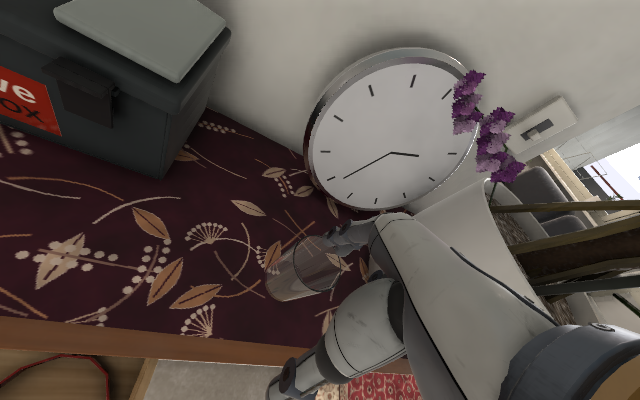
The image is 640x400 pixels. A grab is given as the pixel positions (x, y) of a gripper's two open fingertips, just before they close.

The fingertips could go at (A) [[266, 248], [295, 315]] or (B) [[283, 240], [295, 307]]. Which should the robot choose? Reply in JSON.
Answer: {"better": "B", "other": "slips"}

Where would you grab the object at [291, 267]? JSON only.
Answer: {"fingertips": [[278, 246], [305, 307]]}

